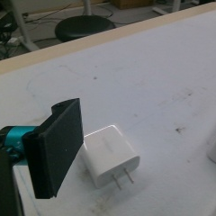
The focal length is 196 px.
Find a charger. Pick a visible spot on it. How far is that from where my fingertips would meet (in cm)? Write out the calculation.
Where the fingertips would meet: pixel (154, 120), depth: about 11.4 cm
Charger: pixel (111, 156), depth: about 18.0 cm
Ahead = object depth - fingertip depth = 18.0 - 11.4 = 6.6 cm
Right of the fingertips: about -3.4 cm
Down from the fingertips: about 3.7 cm
Straight-line distance = sqrt(ahead^2 + right^2 + down^2) = sqrt(6.6^2 + (-3.4)^2 + 3.7^2) = 8.3 cm
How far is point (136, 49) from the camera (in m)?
0.370
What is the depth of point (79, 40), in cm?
38.0
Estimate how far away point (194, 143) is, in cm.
22.6
